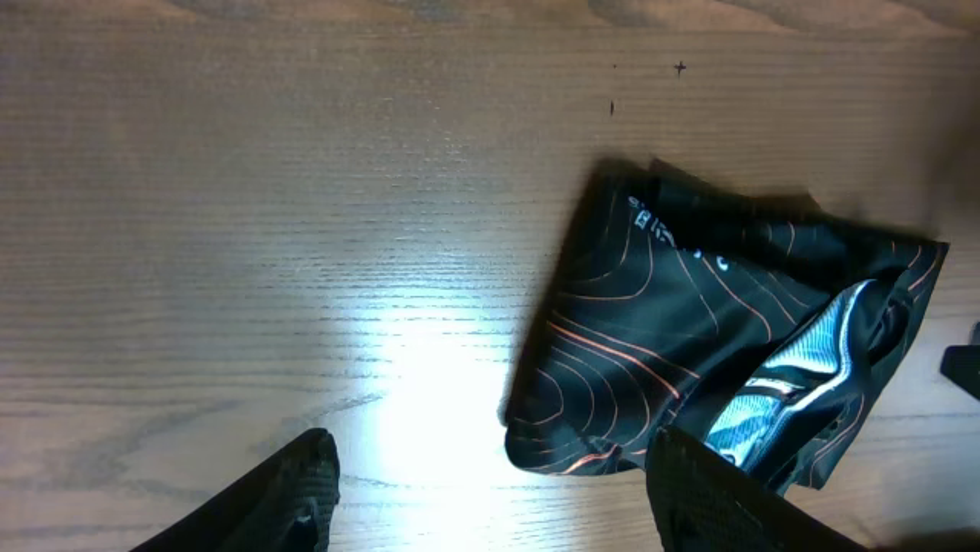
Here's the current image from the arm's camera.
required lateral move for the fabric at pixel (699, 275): right
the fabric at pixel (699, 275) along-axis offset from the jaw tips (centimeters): 15
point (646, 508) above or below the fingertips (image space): below
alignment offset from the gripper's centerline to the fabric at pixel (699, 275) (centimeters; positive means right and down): 10, 3
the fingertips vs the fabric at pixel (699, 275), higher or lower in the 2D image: lower
